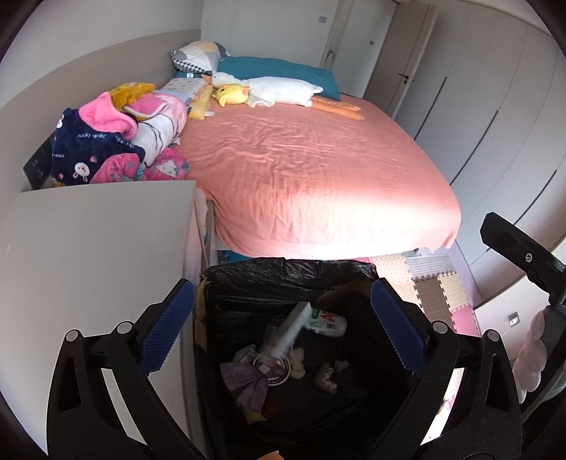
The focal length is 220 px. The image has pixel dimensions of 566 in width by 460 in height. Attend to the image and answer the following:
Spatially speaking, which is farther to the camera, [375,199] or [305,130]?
[305,130]

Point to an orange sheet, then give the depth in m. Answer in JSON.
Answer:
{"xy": [318, 177], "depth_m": 0.863}

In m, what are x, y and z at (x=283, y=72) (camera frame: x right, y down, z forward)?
(-0.001, -1.153, 1.356)

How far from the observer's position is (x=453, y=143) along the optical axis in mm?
1468

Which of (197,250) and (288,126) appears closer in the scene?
(197,250)

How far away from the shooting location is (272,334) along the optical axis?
1.462 ft

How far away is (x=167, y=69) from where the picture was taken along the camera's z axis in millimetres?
1080

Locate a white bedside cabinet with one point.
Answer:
(96, 241)

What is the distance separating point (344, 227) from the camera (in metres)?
0.914

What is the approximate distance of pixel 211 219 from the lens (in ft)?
2.245

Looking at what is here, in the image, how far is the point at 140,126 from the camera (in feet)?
1.669

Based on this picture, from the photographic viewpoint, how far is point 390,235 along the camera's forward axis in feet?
3.297

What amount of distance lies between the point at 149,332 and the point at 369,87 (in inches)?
136.21

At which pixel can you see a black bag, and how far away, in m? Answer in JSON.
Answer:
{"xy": [290, 276], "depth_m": 0.374}

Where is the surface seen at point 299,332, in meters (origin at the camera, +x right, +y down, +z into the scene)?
(0.039, 0.251, 0.463)

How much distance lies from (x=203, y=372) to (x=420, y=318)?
28.8cm

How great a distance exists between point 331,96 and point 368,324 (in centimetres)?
166.3

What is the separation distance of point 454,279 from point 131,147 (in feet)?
6.495

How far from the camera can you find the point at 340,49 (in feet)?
9.035

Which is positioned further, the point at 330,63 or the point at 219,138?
the point at 330,63
